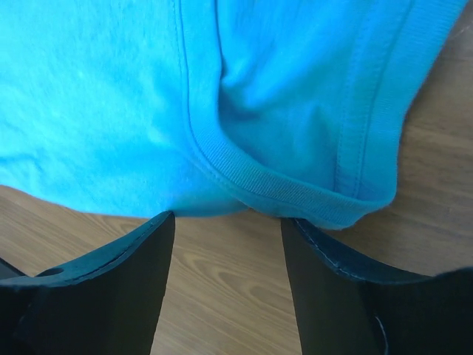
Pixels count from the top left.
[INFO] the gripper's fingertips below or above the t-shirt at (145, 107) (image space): Below.
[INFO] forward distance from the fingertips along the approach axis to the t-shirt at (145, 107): 4 cm.
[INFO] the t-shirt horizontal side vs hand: Left.
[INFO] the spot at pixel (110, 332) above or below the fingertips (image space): Below.
